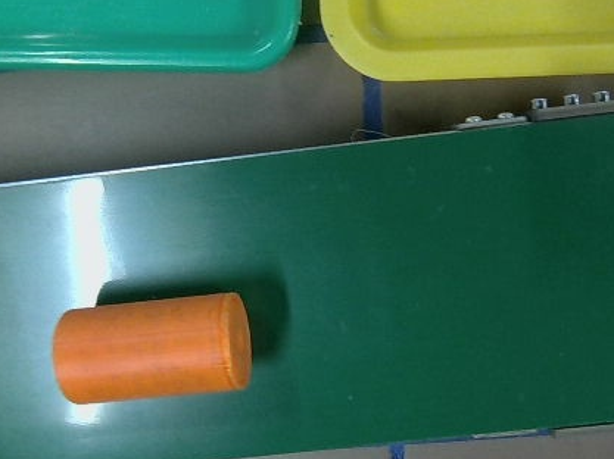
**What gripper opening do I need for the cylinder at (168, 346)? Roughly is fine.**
About 0.04m.

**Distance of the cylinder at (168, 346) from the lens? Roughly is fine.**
It's about 0.31m away.

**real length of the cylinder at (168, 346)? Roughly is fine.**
Looks like 0.09m.

